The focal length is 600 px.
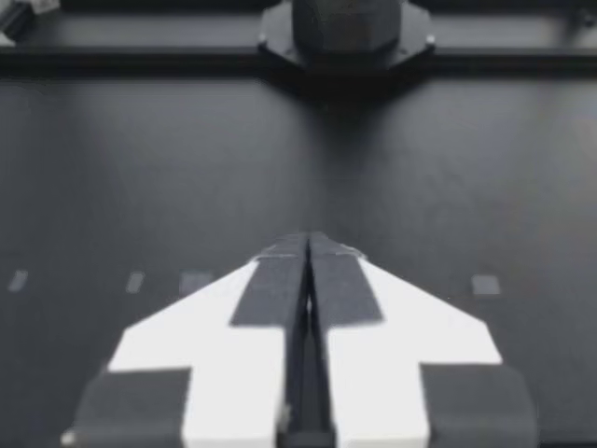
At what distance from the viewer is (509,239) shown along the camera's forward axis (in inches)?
18.77

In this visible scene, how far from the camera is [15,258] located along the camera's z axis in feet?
1.56

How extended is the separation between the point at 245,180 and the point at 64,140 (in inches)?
7.88

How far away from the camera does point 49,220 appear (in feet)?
1.67

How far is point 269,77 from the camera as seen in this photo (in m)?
0.67

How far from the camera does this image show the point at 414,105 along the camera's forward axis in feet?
2.04

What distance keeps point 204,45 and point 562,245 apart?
19.22 inches

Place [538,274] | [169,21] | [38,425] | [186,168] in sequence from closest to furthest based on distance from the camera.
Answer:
[38,425]
[538,274]
[186,168]
[169,21]

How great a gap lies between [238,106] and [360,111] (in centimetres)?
12.9

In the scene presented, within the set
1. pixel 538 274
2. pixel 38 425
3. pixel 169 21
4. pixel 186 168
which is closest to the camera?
pixel 38 425

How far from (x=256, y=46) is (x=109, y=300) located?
36.6 cm

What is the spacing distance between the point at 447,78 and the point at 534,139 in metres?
0.13

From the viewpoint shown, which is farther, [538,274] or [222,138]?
[222,138]

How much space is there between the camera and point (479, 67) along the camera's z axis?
0.67 metres

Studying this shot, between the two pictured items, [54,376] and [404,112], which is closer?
[54,376]

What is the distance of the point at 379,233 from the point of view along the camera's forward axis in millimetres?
487

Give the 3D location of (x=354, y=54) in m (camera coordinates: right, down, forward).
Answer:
(0.041, -0.179, 0.639)

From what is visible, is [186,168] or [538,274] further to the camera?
[186,168]

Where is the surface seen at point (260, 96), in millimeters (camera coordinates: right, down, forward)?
(-61, -134, 642)

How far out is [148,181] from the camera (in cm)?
54.4

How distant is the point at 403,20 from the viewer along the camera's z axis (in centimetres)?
69.6

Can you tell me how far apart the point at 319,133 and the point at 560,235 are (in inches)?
9.57

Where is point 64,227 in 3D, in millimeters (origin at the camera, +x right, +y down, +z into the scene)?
(-213, 5, 503)
